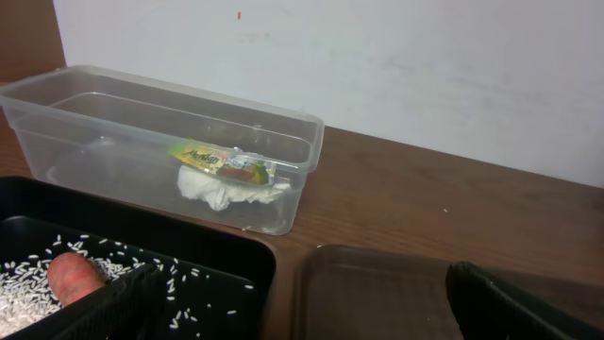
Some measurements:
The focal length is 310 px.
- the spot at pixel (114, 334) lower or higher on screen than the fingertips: lower
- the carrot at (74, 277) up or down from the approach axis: down
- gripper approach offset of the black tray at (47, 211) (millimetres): 164
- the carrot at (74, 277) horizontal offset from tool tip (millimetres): left 164
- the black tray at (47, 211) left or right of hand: left
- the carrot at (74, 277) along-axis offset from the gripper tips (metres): 0.090
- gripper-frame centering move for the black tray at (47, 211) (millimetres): left 238 and down 85
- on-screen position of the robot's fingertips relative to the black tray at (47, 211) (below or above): below
